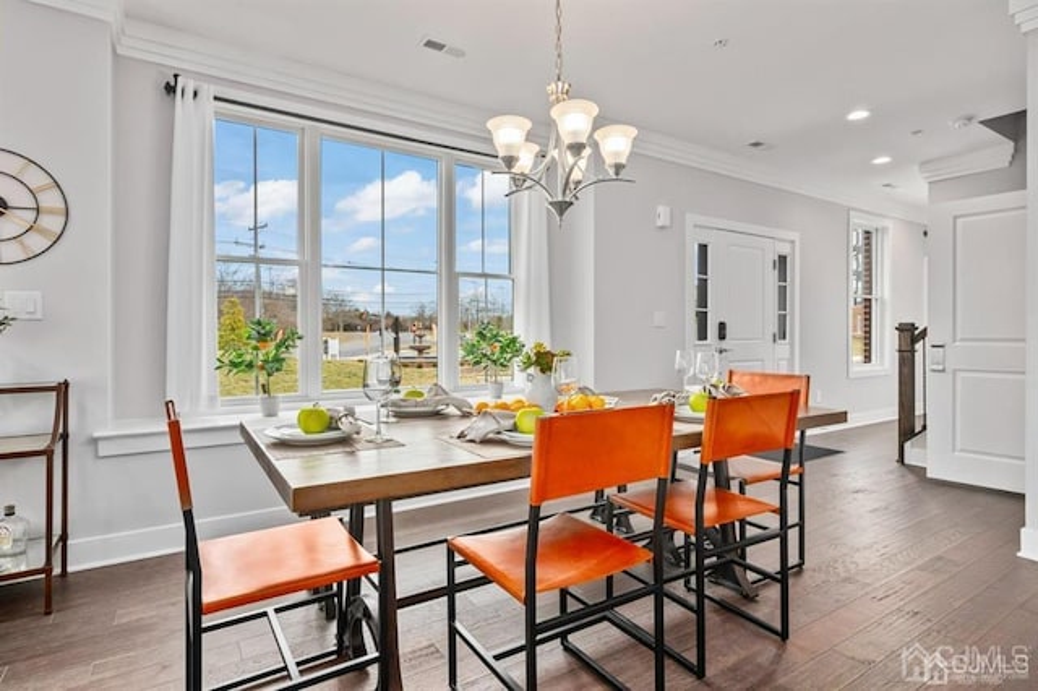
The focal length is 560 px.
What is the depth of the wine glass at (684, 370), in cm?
240.8
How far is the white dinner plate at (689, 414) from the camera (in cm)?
211.2
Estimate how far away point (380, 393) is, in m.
1.975
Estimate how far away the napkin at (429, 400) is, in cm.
231.6
